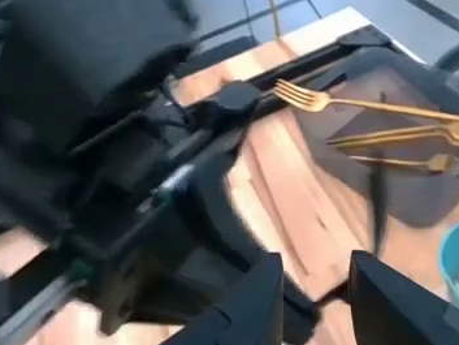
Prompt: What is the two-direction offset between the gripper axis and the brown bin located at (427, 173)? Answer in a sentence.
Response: Move the gripper 13.3 centimetres to the right and 7.0 centimetres down.

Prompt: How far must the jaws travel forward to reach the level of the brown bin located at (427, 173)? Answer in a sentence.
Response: The remaining forward travel before the fingers are even with the brown bin located at (427, 173) is 29.8 centimetres.

